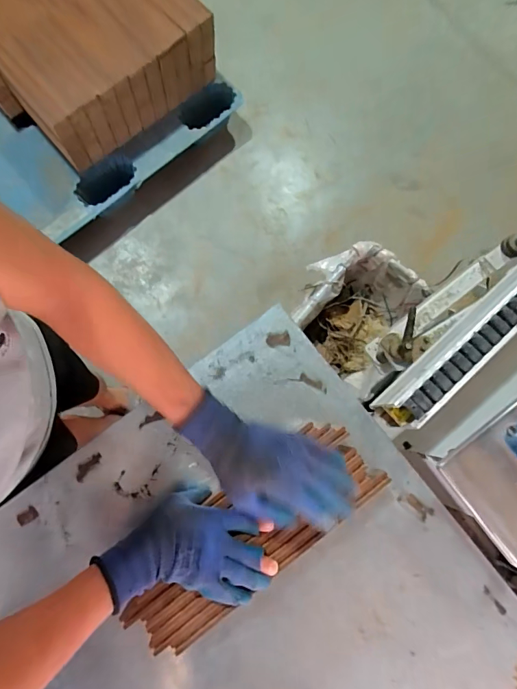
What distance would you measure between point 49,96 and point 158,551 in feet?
3.99

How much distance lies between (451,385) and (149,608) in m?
0.47

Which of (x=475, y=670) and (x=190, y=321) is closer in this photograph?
(x=475, y=670)

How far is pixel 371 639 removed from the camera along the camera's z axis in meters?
0.57

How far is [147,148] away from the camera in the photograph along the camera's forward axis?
1.33 metres

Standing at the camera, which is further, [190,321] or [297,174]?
[297,174]

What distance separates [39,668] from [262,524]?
26.4cm

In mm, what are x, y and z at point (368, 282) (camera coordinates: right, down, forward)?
(360, -215, 1379)

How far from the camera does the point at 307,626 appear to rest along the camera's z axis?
56.4cm

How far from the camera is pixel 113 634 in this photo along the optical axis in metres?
0.55

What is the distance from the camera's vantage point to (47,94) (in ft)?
3.45

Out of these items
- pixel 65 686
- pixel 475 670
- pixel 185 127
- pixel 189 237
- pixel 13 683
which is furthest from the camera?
pixel 189 237

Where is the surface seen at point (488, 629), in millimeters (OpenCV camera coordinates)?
(302, 378, 587)

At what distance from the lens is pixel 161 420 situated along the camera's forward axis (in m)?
0.59

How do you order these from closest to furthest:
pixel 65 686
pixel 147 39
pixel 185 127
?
pixel 65 686, pixel 147 39, pixel 185 127

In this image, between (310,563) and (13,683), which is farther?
(310,563)

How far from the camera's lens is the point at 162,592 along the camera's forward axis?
1.653 feet

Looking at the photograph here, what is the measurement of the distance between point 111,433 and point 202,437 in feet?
0.68

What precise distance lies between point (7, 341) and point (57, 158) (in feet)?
4.20

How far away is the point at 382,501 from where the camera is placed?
1.966ft

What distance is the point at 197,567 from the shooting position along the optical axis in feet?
1.55

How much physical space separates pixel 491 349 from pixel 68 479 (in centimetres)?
59.7

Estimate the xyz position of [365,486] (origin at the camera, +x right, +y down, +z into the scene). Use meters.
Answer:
(0.136, 0.182, 0.547)
